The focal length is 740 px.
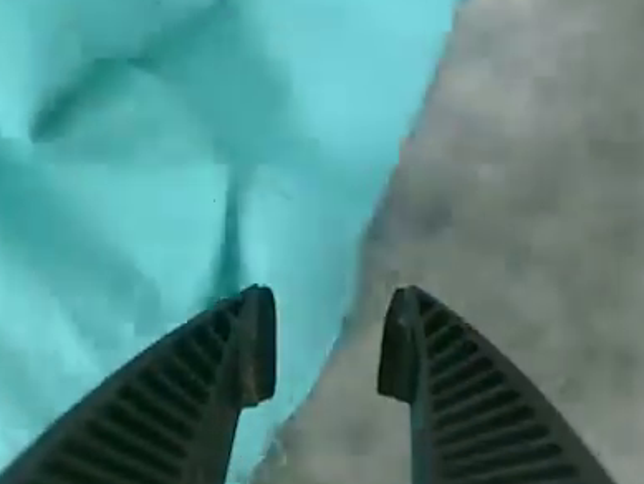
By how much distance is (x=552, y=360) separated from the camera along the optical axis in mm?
187

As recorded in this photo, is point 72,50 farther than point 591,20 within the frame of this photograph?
No

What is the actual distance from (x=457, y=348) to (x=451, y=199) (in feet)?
0.22

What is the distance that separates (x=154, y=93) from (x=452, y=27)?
0.07m

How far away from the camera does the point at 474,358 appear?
110mm

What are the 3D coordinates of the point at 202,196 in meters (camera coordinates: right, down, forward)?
(-0.026, -0.010, 0.161)

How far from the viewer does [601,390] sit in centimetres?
19.2

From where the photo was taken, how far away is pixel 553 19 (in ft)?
0.54

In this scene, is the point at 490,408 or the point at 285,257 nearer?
the point at 490,408

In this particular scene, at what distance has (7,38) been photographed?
142 mm

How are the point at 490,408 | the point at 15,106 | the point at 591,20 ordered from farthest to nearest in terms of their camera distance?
the point at 591,20, the point at 15,106, the point at 490,408

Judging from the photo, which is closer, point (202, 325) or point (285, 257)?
point (202, 325)

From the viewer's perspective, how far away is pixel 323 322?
0.17 m

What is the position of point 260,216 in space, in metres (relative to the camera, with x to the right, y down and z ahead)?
(-0.013, -0.006, 0.163)

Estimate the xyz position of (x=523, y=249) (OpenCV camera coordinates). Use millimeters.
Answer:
(49, 2, 179)

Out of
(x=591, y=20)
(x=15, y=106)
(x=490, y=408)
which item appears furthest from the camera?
(x=591, y=20)

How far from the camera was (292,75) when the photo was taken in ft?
0.52

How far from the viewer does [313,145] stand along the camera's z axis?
16.4 cm

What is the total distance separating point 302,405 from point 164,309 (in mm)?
42

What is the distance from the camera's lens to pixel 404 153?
168 millimetres

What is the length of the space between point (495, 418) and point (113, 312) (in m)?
0.09

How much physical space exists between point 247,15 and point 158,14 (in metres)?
0.02
